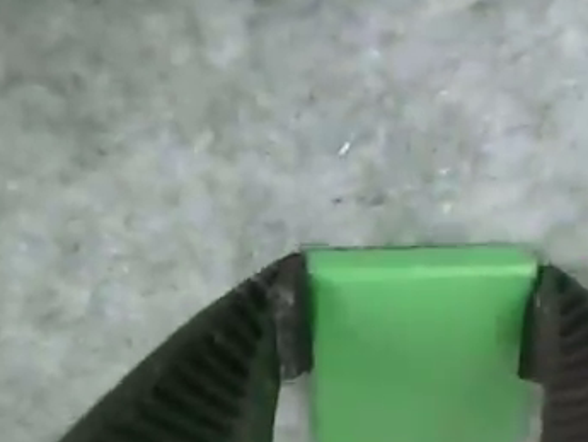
1. how much farther is the point at 14,360 compared to the point at 559,162
0.024m
